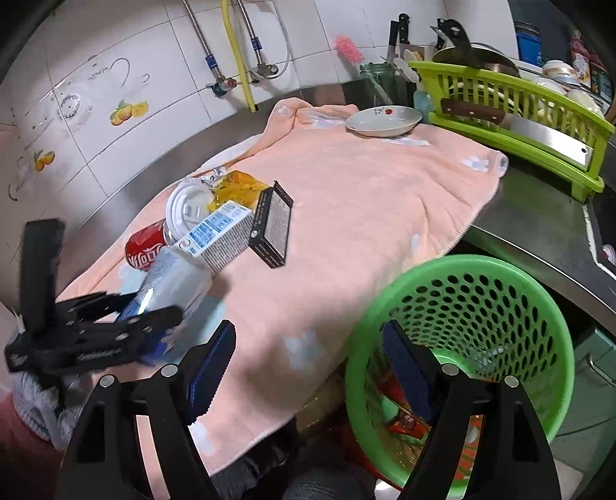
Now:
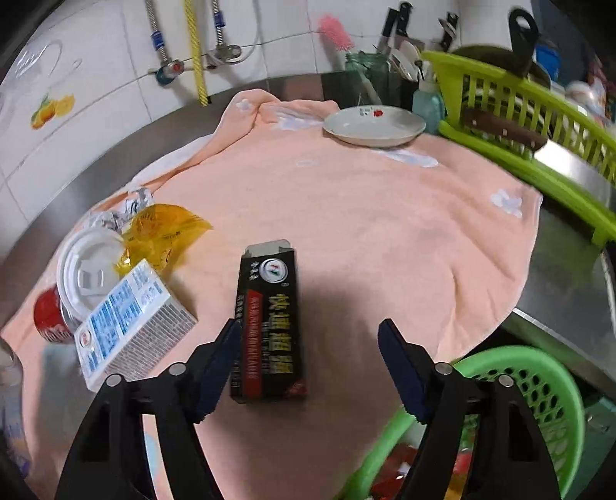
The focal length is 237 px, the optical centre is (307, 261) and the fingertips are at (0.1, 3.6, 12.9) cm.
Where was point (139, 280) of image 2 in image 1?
[227, 209]
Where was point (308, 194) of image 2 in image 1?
[333, 167]
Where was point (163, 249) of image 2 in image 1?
[240, 197]
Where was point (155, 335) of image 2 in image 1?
[238, 235]
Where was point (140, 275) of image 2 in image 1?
[228, 206]
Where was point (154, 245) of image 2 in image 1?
[235, 194]
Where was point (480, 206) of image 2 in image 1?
[450, 166]
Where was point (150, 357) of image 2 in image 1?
[232, 250]
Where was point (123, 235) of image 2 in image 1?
[215, 187]
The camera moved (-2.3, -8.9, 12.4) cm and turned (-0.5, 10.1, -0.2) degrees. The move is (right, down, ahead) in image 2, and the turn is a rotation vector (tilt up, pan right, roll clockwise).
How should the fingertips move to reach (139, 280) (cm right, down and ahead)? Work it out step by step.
Match in image 1: (227, 209)
Lens distortion: too large to triangulate
Depth: about 15.4 cm
Right of the camera: about -13.4 cm
Down from the camera: about 1.5 cm
Offset = (right, down, depth) - fingertips = (-13.4, 1.5, 15.4) - (0.1, 3.6, 12.9) = (-13.5, -2.1, 2.5) cm
Between the fingers? no
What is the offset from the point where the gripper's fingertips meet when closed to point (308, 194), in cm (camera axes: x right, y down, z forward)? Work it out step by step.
Match in image 1: (333, 167)
Lens distortion: too large to triangulate
Depth: about 26.1 cm
Right of the camera: about 0.2 cm
Down from the camera: about -7.6 cm
Offset = (right, down, depth) - fingertips = (0.2, -7.6, 26.1) - (0.1, 3.6, 12.9) = (0.1, -11.2, 13.2) cm
Between the fingers? no
